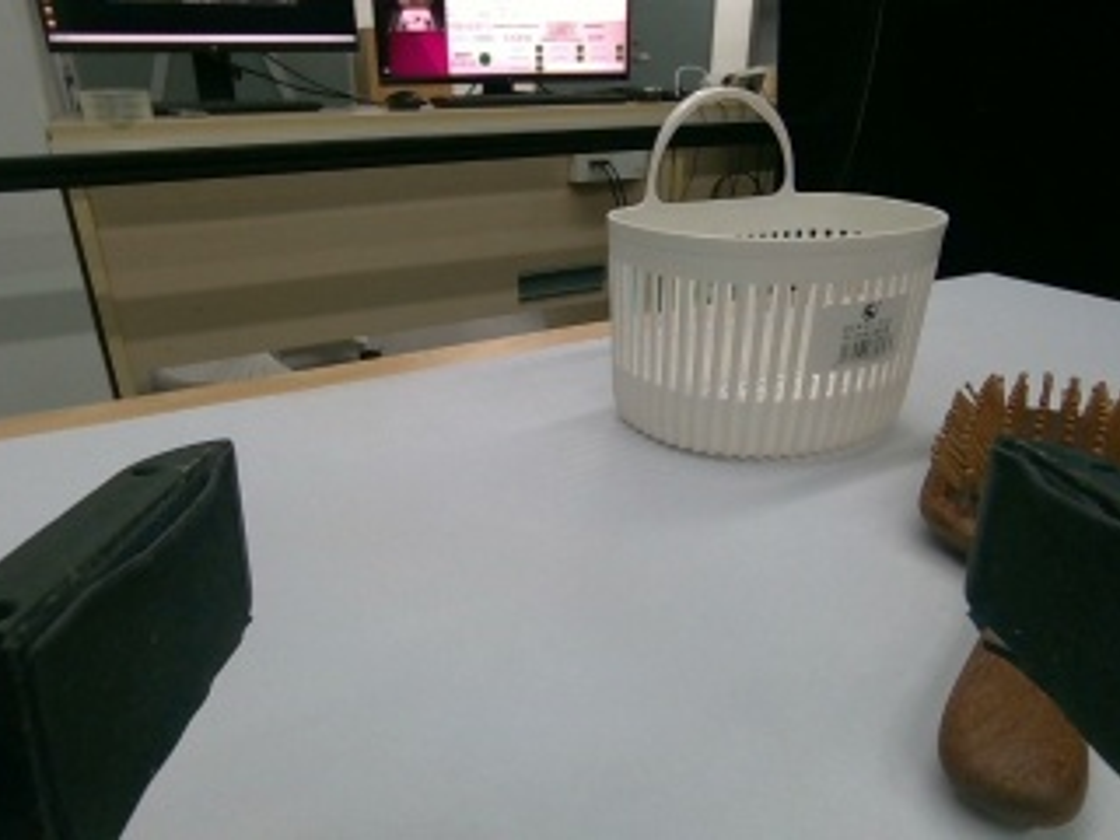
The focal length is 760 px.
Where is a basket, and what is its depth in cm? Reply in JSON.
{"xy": [775, 323], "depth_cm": 31.5}
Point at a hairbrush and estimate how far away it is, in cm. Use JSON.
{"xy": [960, 495], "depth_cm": 27.2}
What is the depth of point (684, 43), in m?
2.992
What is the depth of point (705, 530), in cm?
29.5
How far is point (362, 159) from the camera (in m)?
1.096
